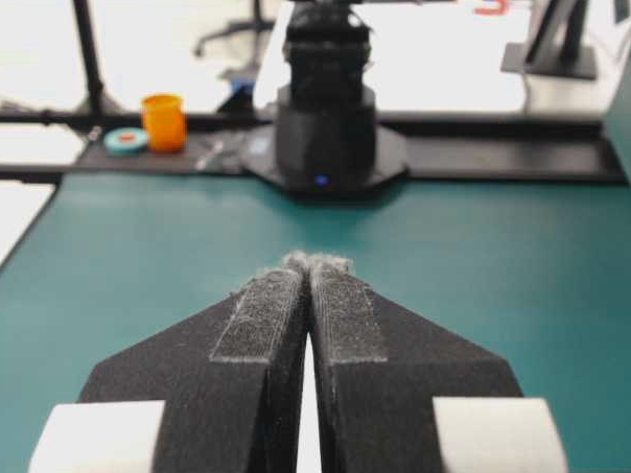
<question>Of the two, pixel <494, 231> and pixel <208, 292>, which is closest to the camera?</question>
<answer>Pixel <208, 292></answer>
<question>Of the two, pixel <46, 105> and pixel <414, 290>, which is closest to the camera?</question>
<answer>Pixel <414, 290></answer>
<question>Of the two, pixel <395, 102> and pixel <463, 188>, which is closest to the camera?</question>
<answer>Pixel <463, 188></answer>
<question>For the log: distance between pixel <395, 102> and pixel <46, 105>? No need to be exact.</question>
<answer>520 millimetres</answer>
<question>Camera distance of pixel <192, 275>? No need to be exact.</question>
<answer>656 millimetres</answer>
